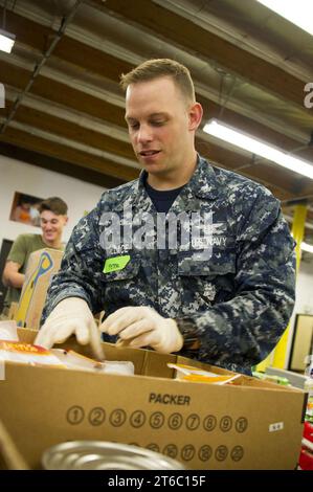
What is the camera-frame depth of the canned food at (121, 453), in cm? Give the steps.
Edge pixels: (41, 464), (182, 464)
Actual size parallel to the image plane ≈ 17.1 cm
Size in pixels = 182 − 41 = 141 px
Focal length ≈ 440 px
Depth = focal length × actual size ÷ size in pixels = 440 × 17.1 ÷ 141 = 53.4 cm
